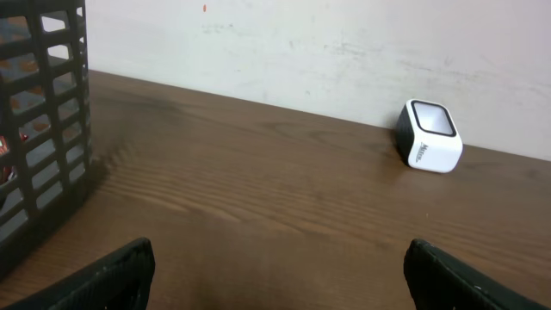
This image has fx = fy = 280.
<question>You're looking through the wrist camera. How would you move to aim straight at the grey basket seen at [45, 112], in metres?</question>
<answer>0.173 left / 0.010 up</answer>
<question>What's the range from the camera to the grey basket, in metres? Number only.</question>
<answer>0.207</answer>
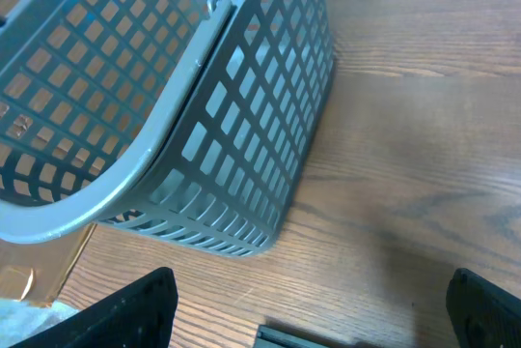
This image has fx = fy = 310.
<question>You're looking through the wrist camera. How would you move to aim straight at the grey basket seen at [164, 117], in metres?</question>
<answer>0.075 left / 0.027 up</answer>
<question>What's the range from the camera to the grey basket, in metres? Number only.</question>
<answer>0.164</answer>
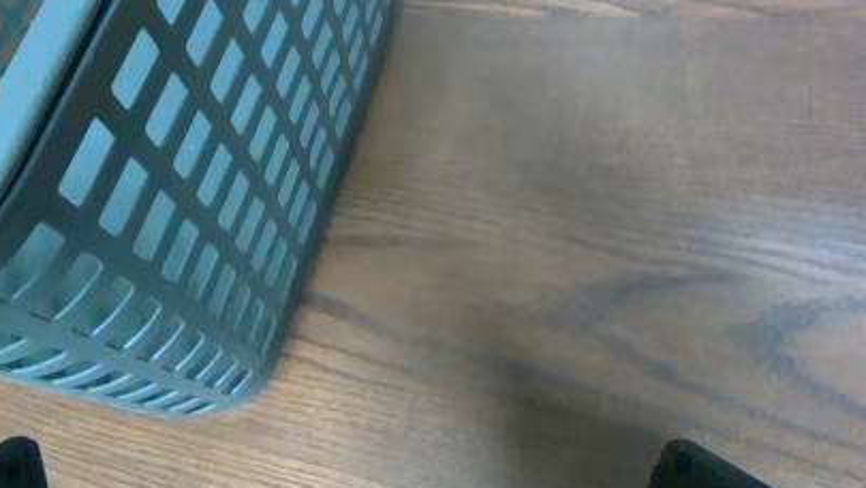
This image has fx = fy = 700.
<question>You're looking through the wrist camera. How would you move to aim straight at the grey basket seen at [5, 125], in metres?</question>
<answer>0.078 left / 0.023 up</answer>
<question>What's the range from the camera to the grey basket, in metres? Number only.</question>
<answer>0.163</answer>
